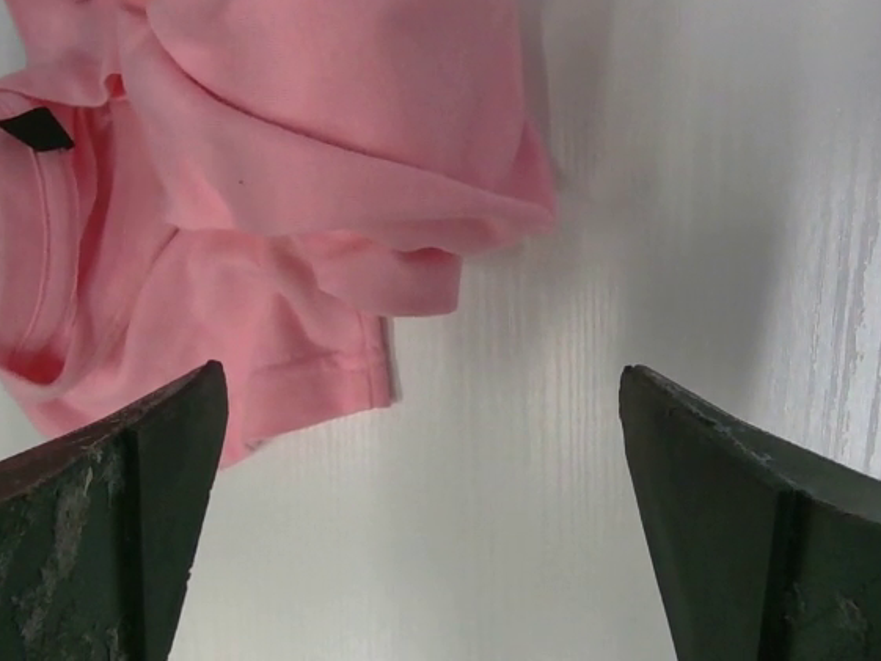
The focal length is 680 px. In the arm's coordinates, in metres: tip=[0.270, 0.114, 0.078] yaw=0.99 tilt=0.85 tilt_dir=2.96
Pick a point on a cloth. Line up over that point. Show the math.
Cloth: at (270, 73)
Going straight down, the gripper lands at: (512, 335)
Gap right in the picture ≈ -0.039 m
Gap up in the picture ≈ 0.069 m
Picture right, in the arm's axes = (cos(yaw), sin(yaw)) = (cos(0.99), sin(0.99)) = (0.549, 0.836)
Picture up, in the arm's axes = (-sin(yaw), cos(yaw)) = (-0.836, 0.549)
Move = gap right * picture right + gap up * picture up = -0.039 * (0.549, 0.836) + 0.069 * (-0.836, 0.549) = (-0.079, 0.005) m
Goal = tip + move = (0.270, 0.114) + (-0.079, 0.005) = (0.191, 0.119) m
Length of the move = sqrt((-0.079)^2 + 0.005^2) = 0.079 m
Lined up before the move (within 0.02 m)? 0.079 >= 0.02, so no
